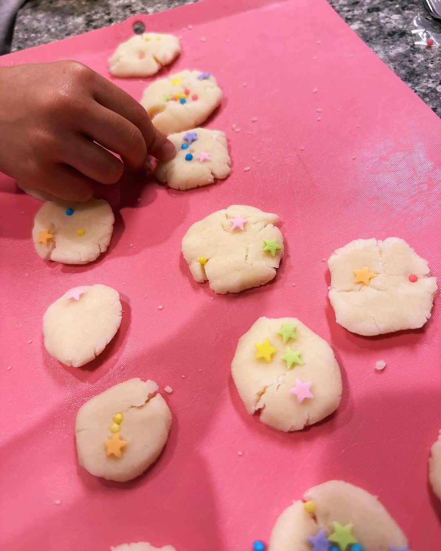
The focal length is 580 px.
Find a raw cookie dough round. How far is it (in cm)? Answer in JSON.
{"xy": [286, 373], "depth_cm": 24.3}
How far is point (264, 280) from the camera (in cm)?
27.0
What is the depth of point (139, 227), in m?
0.296
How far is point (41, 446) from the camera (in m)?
0.250
